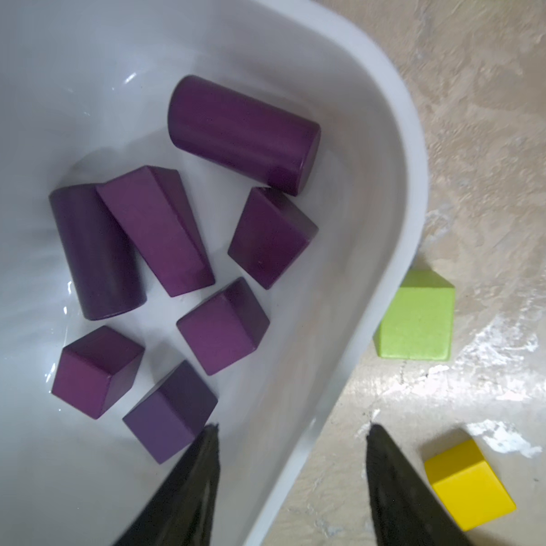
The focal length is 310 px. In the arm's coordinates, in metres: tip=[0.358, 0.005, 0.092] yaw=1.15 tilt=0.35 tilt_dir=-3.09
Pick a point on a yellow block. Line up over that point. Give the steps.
Yellow block: at (470, 492)
Going straight down, the gripper lands at: (297, 422)
Gap right in the picture ≈ 0.078 m
Gap up in the picture ≈ -0.062 m
Picture right, in the arm's axes = (cos(yaw), sin(yaw)) = (cos(1.15), sin(1.15)) = (0.408, 0.913)
Picture up, in the arm's axes = (-sin(yaw), cos(yaw)) = (-0.913, 0.408)
Move = gap right × picture right + gap up × picture up = 0.078 × (0.408, 0.913) + (-0.062) × (-0.913, 0.408) = (0.088, 0.046) m
Target = tip + move = (0.358, 0.005) + (0.088, 0.046) = (0.446, 0.051) m
Distance to move = √(0.088² + 0.046²) = 0.099 m
Lined up before the move (within 0.02 m)? 0.099 ≥ 0.02, so no
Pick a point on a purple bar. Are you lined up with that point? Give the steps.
Purple bar: at (224, 126)
Going straight down, the gripper lands at: (297, 422)
Gap right in the picture ≈ -0.035 m
Gap up in the picture ≈ 0.097 m
Picture right, in the arm's axes = (cos(yaw), sin(yaw)) = (cos(1.15), sin(1.15)) = (0.408, 0.913)
Picture up, in the arm's axes = (-sin(yaw), cos(yaw)) = (-0.913, 0.408)
Move = gap right × picture right + gap up × picture up = -0.035 × (0.408, 0.913) + 0.097 × (-0.913, 0.408) = (-0.103, 0.008) m
Target = tip + move = (0.358, 0.005) + (-0.103, 0.008) = (0.255, 0.013) m
Distance to move = √((-0.103)² + 0.008²) = 0.103 m
Lined up (within 0.02 m)? 0.103 ≥ 0.02, so no
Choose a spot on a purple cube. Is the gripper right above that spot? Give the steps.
Purple cube: at (97, 368)
Going straight down, the gripper lands at: (297, 422)
Gap right in the picture ≈ -0.106 m
Gap up in the picture ≈ -0.007 m, after correcting for the viewing angle (in raw pixels, the point is above the landing spot)
Picture right, in the arm's axes = (cos(yaw), sin(yaw)) = (cos(1.15), sin(1.15)) = (0.408, 0.913)
Picture up, in the arm's axes = (-sin(yaw), cos(yaw)) = (-0.913, 0.408)
Move = gap right × picture right + gap up × picture up = -0.106 × (0.408, 0.913) + (-0.007) × (-0.913, 0.408) = (-0.037, -0.100) m
Target = tip + move = (0.358, 0.005) + (-0.037, -0.100) = (0.321, -0.095) m
Distance to move = √((-0.037)² + (-0.100)²) = 0.107 m
Lined up (within 0.02 m)? 0.107 ≥ 0.02, so no
